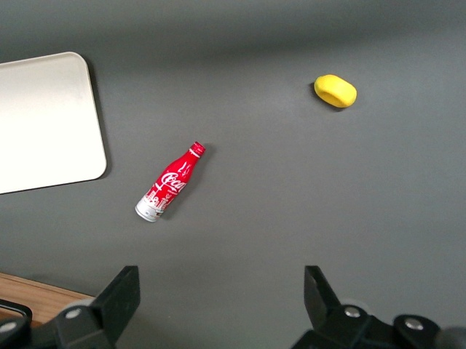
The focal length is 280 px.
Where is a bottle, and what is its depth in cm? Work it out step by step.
Location: (173, 178)
Edge pixels: (142, 217), (201, 145)
Size in pixels = sqrt((201 - 142)**2 + (217 - 145)**2) = 93 px
Real size ~ 18.5 cm
Depth = focal length * real size / size in pixels = 280 * 18.5 / 93 = 55.7 cm
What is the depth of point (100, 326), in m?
0.097
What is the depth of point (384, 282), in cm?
60.7
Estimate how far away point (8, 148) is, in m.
0.596
